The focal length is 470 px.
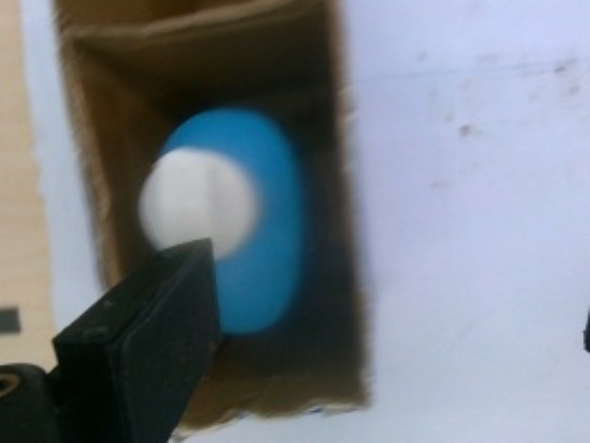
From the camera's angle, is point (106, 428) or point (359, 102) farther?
point (359, 102)

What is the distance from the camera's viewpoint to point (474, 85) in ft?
1.02

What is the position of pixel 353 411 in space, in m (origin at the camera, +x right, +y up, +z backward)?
(0.043, -0.140, -0.338)

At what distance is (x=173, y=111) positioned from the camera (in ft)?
0.85

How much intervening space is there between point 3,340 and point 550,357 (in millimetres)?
417

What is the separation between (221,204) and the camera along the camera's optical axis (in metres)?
0.15

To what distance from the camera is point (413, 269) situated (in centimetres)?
32.4

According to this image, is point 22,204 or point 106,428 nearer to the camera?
point 106,428

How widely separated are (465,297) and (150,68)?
0.24m

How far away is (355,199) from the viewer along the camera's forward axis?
0.33 meters

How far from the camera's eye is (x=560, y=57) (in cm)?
30.0

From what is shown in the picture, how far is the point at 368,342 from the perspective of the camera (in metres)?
0.33

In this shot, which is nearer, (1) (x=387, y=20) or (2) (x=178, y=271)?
(2) (x=178, y=271)

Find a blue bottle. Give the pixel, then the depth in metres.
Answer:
(243, 223), 0.149 metres

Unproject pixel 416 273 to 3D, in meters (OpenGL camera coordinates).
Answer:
(0.086, -0.037, -0.324)

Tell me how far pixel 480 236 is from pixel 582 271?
7.6 cm

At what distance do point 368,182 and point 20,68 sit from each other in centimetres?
26.7

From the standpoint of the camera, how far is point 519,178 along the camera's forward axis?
0.31 meters
